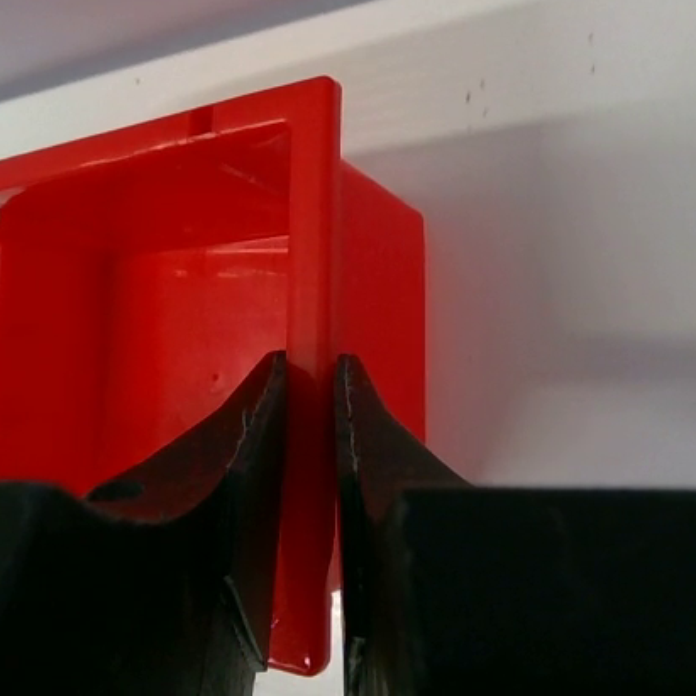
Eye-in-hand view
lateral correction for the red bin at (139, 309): left
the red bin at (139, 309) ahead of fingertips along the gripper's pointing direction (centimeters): 7.2
